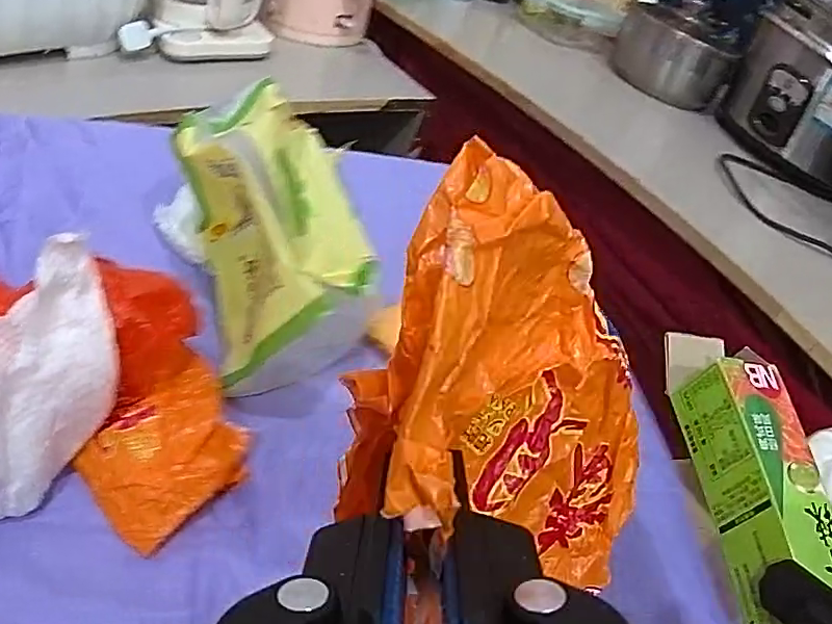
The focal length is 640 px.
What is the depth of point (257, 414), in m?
0.317
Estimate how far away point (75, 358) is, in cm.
23.3
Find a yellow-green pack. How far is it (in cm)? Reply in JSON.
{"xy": [265, 243], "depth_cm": 28.5}
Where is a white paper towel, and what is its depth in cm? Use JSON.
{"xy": [26, 379], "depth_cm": 22.0}
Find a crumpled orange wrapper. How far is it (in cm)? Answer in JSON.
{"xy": [515, 368], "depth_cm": 12.7}
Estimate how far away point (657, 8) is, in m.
0.813
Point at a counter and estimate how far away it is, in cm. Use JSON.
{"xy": [681, 171], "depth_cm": 65.3}
